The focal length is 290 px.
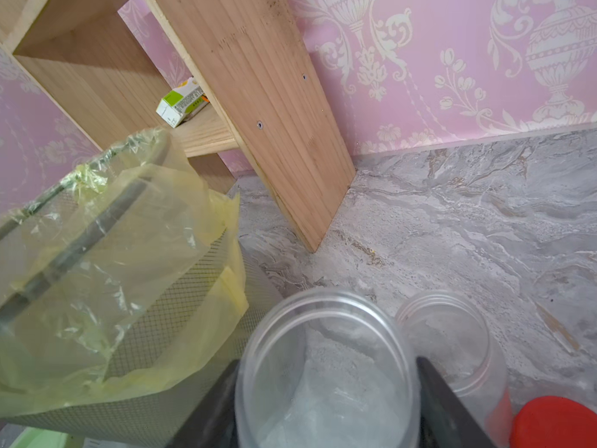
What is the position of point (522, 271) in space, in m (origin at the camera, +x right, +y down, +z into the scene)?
(0.252, 0.049, 0.305)

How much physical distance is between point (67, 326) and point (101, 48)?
612 mm

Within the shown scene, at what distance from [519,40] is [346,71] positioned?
27.3 cm

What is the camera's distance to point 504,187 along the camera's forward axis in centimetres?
38.7

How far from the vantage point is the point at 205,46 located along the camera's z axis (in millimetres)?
319

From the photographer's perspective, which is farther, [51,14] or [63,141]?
[63,141]

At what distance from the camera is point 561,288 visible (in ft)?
0.90

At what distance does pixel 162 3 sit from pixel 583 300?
48.8 cm

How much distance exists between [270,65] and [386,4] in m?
0.21

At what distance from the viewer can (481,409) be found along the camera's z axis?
0.572 feet

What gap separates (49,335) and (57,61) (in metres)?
0.57

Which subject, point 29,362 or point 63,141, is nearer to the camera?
point 29,362

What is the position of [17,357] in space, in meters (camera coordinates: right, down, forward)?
(-0.134, 0.059, 0.155)

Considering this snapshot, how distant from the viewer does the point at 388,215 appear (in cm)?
46.1

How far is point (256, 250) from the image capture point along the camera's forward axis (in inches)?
22.31

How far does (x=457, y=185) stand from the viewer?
43.2 cm

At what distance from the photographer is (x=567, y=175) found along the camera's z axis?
1.147ft

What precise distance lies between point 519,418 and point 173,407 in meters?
0.27

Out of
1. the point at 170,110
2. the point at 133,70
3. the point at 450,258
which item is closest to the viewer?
the point at 450,258

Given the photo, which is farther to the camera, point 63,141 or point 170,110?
point 63,141

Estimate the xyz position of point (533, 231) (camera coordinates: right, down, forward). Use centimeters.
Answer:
(28.6, 0.8, 32.6)

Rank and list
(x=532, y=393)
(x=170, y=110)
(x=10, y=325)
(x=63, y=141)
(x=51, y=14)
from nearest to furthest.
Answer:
(x=10, y=325) < (x=532, y=393) < (x=51, y=14) < (x=170, y=110) < (x=63, y=141)

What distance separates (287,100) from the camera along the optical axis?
0.42m
